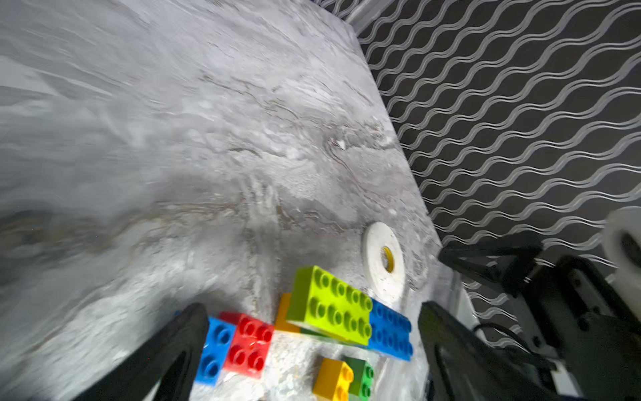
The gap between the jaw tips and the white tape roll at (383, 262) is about 0.32 m.
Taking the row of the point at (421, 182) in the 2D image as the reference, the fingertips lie below it.
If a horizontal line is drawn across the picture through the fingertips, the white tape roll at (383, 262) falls above it.
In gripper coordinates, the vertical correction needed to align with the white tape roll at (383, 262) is 0.19 m down.
